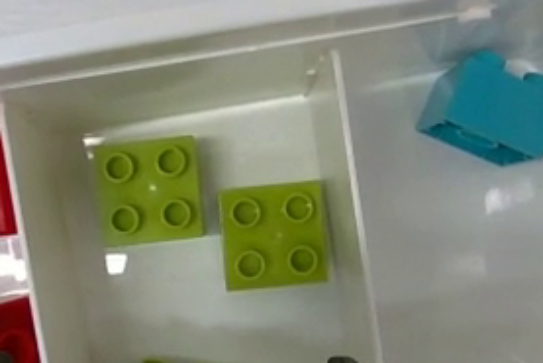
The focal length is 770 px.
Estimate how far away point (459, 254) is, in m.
0.257
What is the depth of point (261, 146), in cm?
25.5
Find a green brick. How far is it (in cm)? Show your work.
Location: (149, 177)
Opposite edges: (143, 141), (154, 243)
Apparent size = √((154 − 143)² + (243 − 141)²) = 103 px
Actual size ≈ 3.1 cm
Distance from the camera = focal length × actual size / apparent size = 770 × 3.1 / 103 = 23.2 cm
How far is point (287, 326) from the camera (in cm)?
26.1
